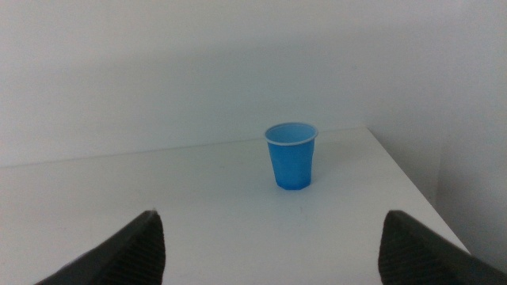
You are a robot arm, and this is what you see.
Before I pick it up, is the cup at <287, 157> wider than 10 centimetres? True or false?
false
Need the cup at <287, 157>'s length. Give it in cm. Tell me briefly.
Estimated 9.2 centimetres.
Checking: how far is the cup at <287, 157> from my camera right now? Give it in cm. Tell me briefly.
Roughly 45.2 centimetres.
